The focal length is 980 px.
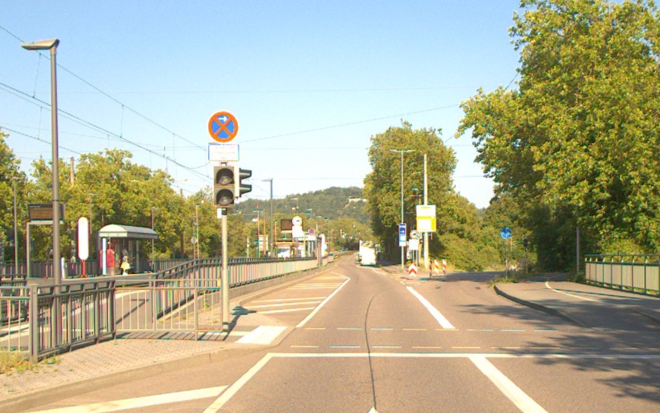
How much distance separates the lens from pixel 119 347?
15.1m

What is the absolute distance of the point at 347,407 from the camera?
32.5 ft

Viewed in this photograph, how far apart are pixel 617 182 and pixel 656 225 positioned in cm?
285

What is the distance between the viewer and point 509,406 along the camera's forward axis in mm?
9891

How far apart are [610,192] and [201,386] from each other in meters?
37.1

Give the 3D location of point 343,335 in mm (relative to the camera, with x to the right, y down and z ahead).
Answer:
(272, 2402, 19170)

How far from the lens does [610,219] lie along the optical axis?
46.9 metres

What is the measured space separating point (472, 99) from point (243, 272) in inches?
775

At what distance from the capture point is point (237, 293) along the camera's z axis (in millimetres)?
33058

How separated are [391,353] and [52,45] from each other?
704 cm

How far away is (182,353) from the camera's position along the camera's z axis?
14104mm

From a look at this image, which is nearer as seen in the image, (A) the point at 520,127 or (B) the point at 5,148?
(A) the point at 520,127

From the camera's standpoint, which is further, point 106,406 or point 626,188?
point 626,188

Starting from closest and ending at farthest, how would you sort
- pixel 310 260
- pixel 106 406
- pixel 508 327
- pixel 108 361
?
pixel 106 406 < pixel 108 361 < pixel 508 327 < pixel 310 260

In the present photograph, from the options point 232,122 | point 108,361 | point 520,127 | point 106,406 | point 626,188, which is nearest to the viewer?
point 106,406

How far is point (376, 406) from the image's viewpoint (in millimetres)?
9910

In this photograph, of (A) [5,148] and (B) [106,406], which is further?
(A) [5,148]

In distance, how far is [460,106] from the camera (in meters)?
51.0

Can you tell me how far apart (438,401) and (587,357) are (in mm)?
5163

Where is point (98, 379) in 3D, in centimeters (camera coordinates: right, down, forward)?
(-262, 188, 1125)

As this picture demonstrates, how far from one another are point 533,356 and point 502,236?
40339mm

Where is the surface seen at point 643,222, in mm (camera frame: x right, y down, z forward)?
(14385, 670, 44132)

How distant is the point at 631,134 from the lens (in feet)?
135
